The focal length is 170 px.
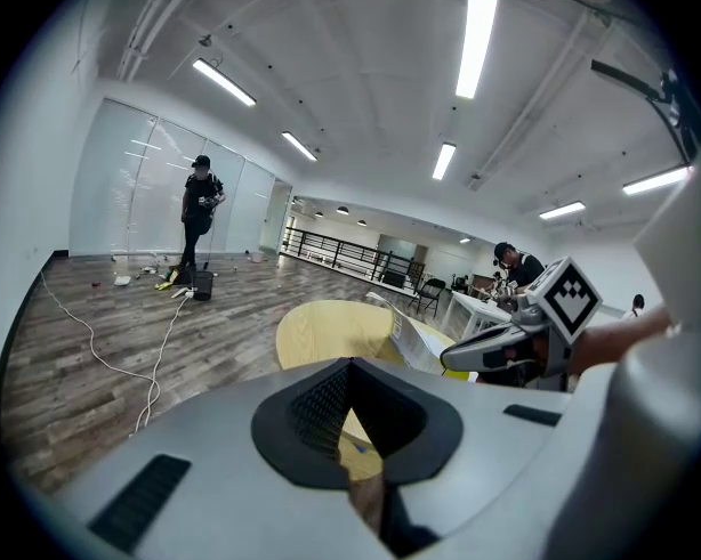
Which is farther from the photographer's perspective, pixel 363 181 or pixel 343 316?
pixel 363 181

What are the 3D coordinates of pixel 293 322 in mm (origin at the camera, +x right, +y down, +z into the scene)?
(-140, 105, 410)

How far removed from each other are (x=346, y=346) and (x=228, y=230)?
4.47m

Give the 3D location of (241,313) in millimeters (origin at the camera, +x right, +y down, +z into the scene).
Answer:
(-1095, 337, 1555)

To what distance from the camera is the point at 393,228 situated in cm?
542.6

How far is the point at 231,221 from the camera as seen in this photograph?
3.50 metres

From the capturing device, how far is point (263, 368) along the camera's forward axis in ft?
3.36

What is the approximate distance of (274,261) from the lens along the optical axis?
416.7 cm

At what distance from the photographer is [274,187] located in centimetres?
464.5

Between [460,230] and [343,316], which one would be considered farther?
[460,230]

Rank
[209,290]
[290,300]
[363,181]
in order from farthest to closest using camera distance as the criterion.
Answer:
[363,181]
[290,300]
[209,290]

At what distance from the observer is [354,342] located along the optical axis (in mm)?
404

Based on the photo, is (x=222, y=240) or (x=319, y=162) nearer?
(x=222, y=240)

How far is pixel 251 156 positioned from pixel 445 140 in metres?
4.34

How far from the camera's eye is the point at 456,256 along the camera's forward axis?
502.8 cm

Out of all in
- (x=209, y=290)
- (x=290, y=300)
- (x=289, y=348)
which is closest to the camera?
(x=289, y=348)

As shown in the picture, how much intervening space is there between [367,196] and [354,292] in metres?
2.91

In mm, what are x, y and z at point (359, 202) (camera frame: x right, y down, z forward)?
(250, -2258, 4747)

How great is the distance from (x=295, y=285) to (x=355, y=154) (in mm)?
4151

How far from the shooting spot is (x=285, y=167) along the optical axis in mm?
4354

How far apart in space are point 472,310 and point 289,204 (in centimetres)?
549.6

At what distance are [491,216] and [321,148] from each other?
519.8 cm

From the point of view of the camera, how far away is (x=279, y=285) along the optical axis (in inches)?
104.57
